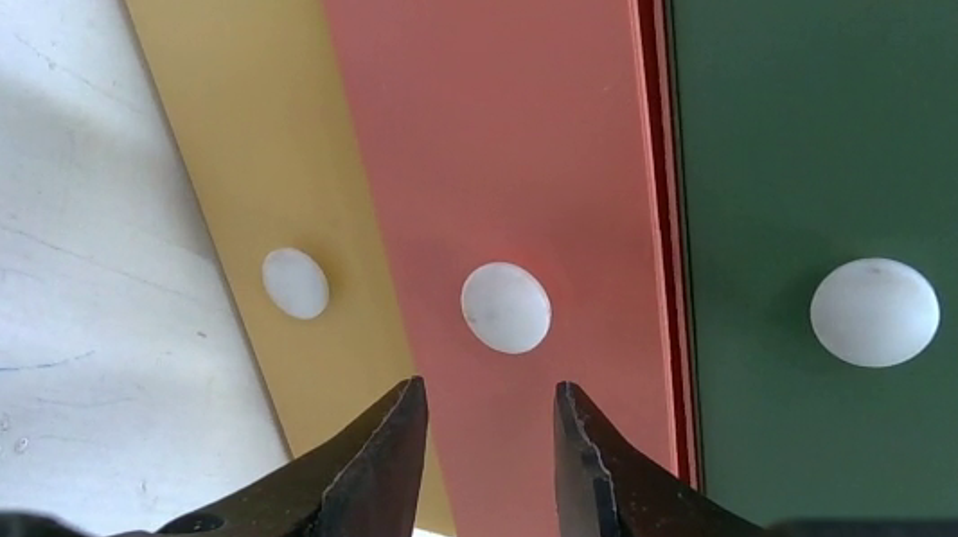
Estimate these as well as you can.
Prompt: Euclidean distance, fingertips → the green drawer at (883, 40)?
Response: About 3.8 inches.

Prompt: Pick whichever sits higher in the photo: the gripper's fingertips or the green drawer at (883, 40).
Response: The green drawer at (883, 40).

